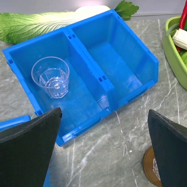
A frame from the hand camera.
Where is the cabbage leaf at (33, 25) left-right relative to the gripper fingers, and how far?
left: 211 mm
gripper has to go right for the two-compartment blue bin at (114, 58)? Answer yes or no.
yes
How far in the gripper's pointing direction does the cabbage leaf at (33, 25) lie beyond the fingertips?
328 mm
